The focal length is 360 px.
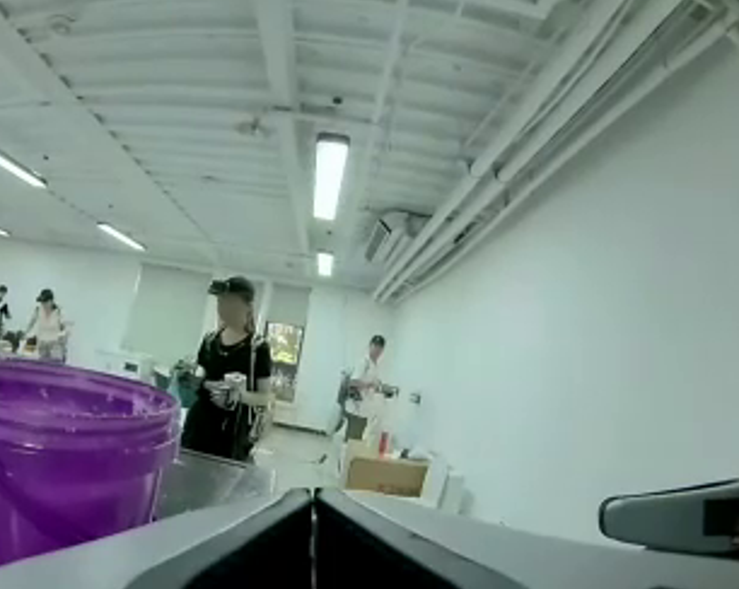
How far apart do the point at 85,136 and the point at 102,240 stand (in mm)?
1919

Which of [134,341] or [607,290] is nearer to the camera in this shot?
[607,290]

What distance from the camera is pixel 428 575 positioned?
6.4 centimetres

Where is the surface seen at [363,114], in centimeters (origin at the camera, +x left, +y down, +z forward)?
(1.4, -117.7, 226.7)

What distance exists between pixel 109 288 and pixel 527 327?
4663 mm

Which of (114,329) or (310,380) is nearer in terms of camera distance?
(114,329)

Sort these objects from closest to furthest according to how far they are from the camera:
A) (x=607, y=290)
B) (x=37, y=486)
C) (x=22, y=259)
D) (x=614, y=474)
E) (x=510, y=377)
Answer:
(x=37, y=486) → (x=614, y=474) → (x=607, y=290) → (x=510, y=377) → (x=22, y=259)

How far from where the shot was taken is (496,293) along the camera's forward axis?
9.096 feet

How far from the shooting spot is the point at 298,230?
4158mm

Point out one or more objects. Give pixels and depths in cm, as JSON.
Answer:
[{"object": "tub", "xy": [44, 457], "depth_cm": 11.1}]

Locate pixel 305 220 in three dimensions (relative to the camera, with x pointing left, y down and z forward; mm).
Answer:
(640, -760, 3640)

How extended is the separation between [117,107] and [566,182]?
3.016 meters

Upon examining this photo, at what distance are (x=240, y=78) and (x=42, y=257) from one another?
3.912m

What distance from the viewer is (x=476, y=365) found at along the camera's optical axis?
285.2 centimetres

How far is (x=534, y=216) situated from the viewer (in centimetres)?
236.3

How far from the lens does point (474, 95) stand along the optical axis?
1.975 meters

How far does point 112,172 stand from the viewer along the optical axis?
307.5 cm

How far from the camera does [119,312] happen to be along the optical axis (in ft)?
13.087
